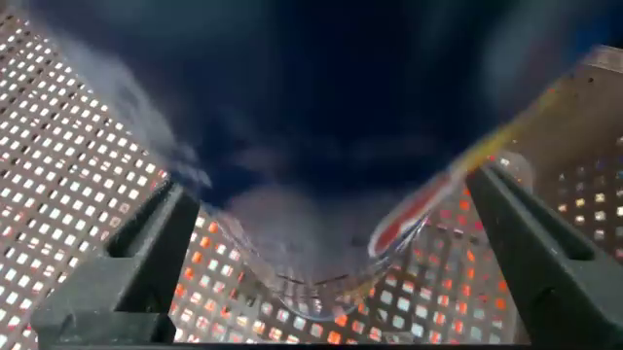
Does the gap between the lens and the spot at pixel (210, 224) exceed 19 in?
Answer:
no
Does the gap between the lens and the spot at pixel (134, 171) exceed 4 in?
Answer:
yes
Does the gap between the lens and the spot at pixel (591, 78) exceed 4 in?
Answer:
yes
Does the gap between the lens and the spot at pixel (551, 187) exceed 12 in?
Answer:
no
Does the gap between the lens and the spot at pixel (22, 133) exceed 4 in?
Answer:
yes
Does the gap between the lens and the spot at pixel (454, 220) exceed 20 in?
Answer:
no
